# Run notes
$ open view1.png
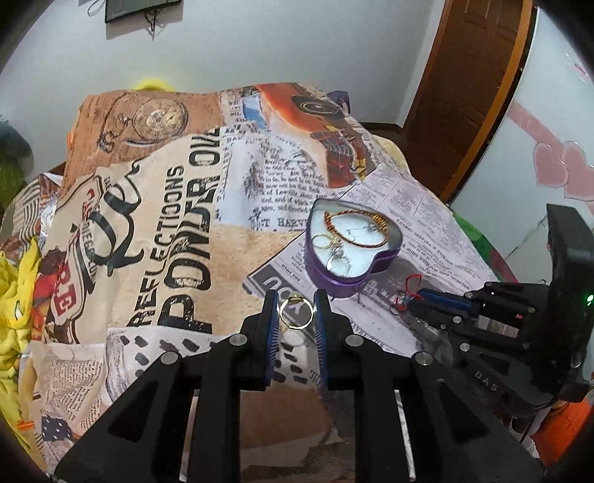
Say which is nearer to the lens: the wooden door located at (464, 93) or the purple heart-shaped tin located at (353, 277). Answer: The purple heart-shaped tin
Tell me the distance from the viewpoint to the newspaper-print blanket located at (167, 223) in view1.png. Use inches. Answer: 8.2 inches
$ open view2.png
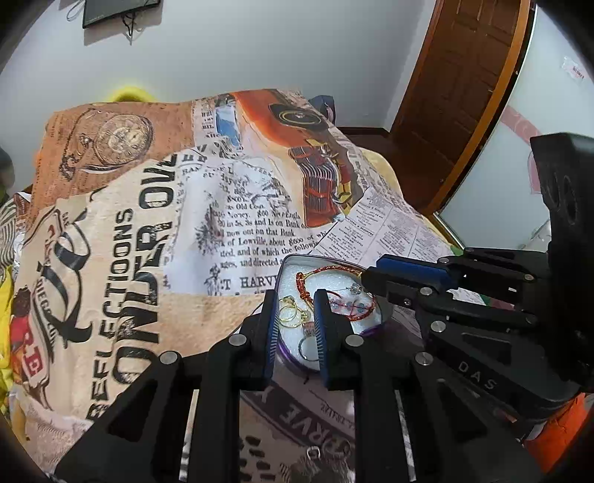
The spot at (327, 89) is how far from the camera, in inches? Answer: 53.2 inches
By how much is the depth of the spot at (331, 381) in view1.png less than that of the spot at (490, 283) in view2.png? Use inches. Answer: 1.3 inches
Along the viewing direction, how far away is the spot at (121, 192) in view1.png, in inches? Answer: 8.2 inches
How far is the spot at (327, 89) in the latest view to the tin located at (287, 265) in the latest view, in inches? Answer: 63.1 inches
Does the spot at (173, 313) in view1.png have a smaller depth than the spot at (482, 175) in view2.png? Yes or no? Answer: Yes
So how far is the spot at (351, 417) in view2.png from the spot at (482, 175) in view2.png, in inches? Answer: 46.6 inches
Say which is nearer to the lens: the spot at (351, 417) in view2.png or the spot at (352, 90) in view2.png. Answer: The spot at (351, 417) in view2.png
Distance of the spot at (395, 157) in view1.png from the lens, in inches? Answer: 18.9 inches
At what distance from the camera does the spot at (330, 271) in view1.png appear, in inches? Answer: 7.2 inches
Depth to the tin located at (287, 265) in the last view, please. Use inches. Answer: 7.4 inches
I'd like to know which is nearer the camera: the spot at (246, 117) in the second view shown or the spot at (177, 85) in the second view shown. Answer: The spot at (246, 117) in the second view shown
